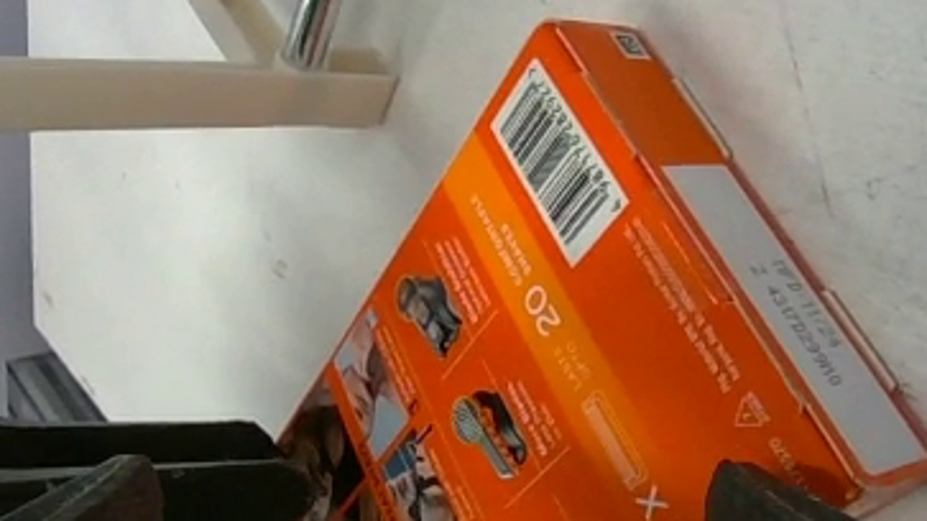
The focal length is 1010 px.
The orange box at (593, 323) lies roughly 4.8cm from the fingertips.
